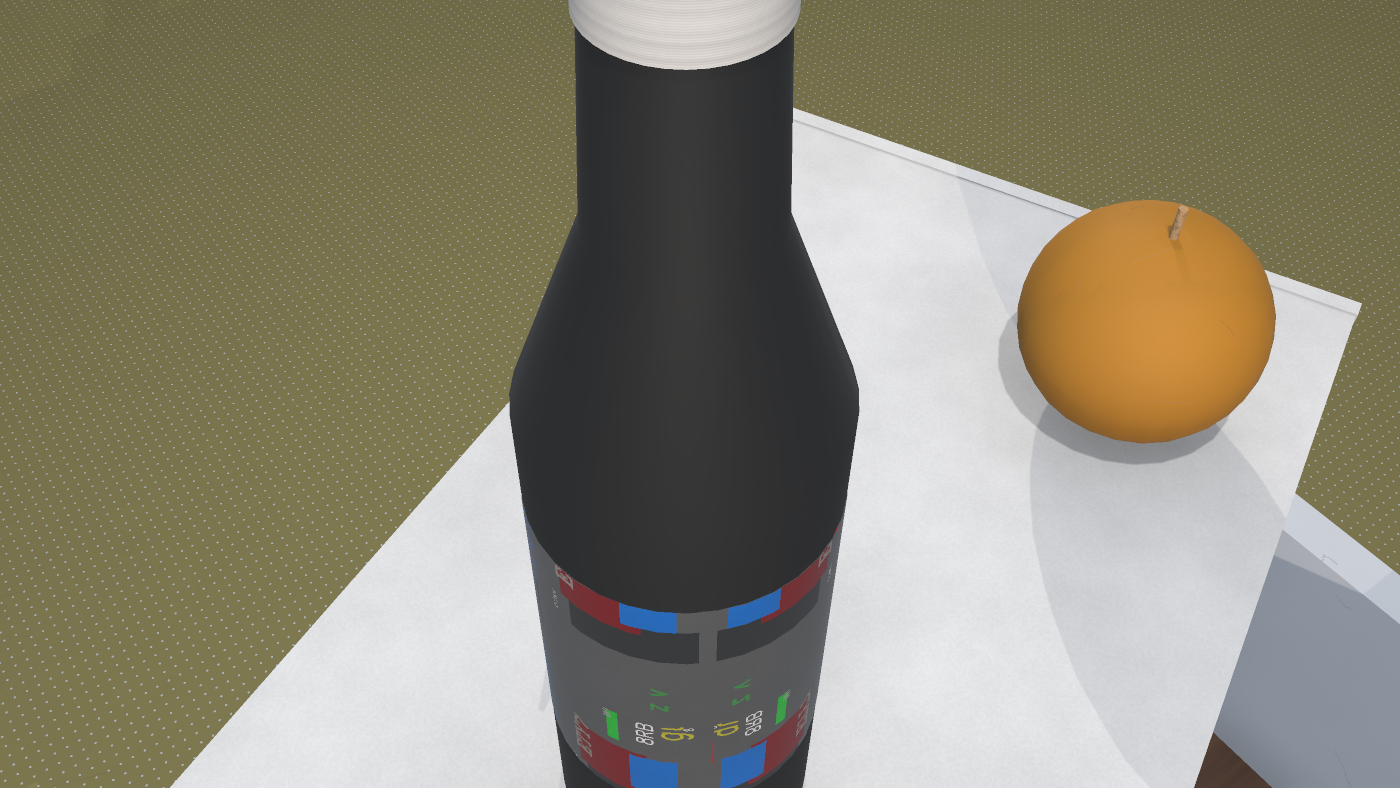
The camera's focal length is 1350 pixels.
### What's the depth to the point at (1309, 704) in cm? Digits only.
59.8

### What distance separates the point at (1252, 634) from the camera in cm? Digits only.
60.8

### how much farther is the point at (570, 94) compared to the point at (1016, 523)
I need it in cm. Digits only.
218.2

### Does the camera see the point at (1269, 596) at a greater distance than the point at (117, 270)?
no

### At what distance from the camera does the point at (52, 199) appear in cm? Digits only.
235.2

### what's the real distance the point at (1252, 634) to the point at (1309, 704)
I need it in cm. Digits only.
3.7

